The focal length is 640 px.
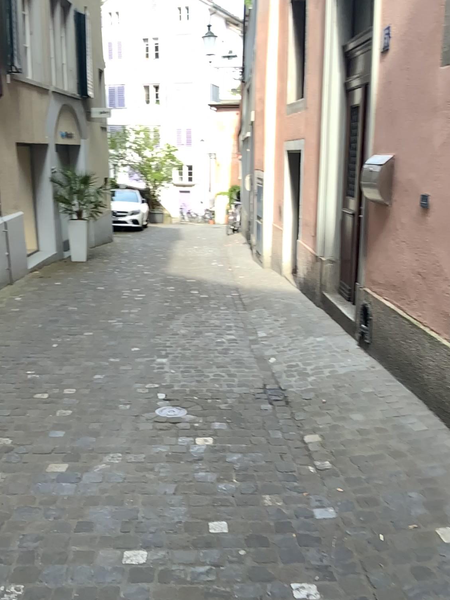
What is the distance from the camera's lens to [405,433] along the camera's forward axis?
136 inches

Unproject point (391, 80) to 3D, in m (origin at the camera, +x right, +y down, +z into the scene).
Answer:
(1.17, -1.55, 4.50)

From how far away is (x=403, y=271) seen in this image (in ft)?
14.0

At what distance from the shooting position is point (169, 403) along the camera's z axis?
155 inches

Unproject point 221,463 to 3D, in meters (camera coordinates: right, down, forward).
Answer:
(-0.02, 0.81, 3.16)

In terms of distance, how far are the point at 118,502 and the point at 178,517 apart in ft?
0.93

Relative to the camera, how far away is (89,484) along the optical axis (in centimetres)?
290

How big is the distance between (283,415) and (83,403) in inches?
47.9

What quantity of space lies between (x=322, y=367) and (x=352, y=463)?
1500 millimetres

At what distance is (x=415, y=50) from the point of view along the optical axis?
4016 millimetres

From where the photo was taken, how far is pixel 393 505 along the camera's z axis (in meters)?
2.74

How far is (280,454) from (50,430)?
1.26m

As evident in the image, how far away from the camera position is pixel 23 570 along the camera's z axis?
7.46 ft

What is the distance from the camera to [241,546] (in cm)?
247

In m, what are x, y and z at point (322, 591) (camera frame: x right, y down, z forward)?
(0.34, 1.02, 2.22)

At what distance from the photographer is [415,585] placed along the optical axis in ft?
7.32

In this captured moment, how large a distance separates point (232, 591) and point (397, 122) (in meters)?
3.32
